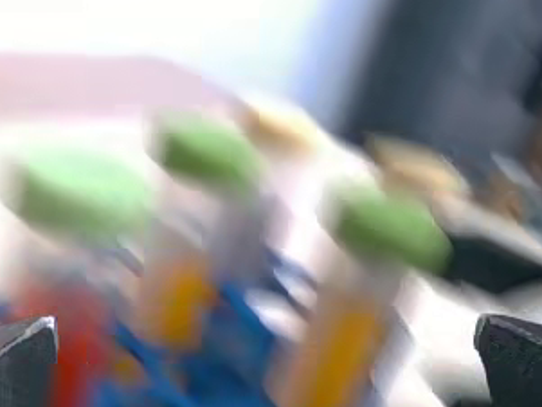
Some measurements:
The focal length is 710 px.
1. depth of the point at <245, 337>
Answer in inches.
About 11.3 inches.
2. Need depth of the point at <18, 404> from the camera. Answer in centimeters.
About 8.2 centimeters.
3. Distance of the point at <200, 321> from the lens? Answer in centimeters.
About 26.5 centimeters.
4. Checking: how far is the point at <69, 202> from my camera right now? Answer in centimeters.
About 16.9 centimeters.
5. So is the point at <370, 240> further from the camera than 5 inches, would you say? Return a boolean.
True
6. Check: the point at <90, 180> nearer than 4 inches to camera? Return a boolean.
False
